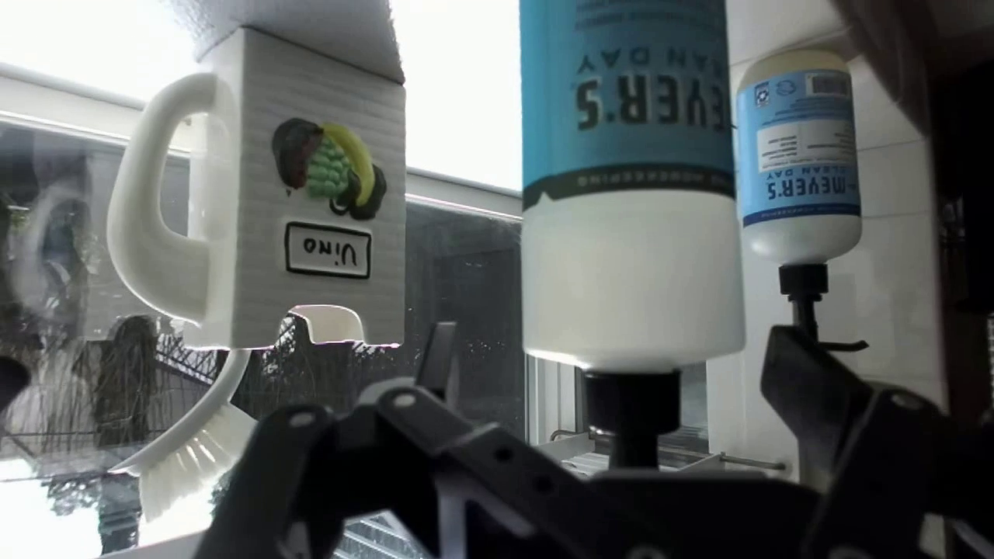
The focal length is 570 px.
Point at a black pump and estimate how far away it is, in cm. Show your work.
Pixel: (632, 401)
Edge pixels: (589, 419), (679, 419)
Span in the image = 679 - 589 = 90 px
True span: about 2.5 cm
Depth = focal length * true span / span in the image = 570 * 2.5 / 90 = 15.8 cm
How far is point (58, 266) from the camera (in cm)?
51.6
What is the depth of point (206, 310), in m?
0.311
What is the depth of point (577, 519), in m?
0.075
